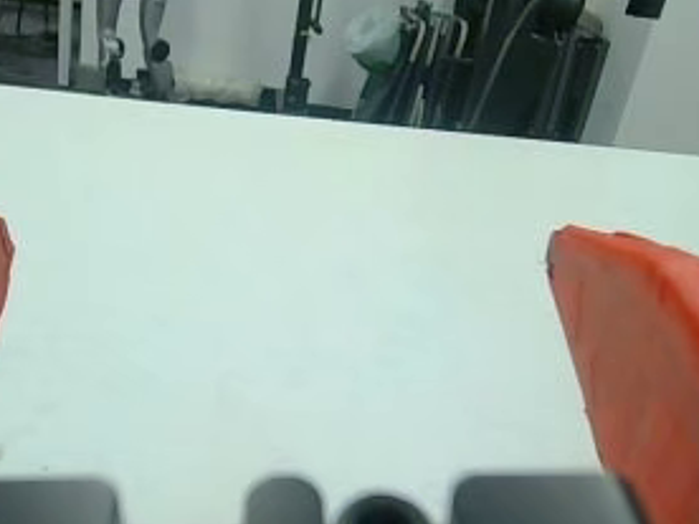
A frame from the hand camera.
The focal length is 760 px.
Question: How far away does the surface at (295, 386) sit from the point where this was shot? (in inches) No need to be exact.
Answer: 11 in

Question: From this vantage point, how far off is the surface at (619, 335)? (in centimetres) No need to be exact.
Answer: 11 cm

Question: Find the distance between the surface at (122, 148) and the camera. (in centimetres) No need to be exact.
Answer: 53 cm

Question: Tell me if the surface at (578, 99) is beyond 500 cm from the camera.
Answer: nope

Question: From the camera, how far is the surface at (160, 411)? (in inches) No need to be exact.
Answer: 10 in

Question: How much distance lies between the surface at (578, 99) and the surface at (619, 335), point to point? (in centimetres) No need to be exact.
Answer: 212 cm

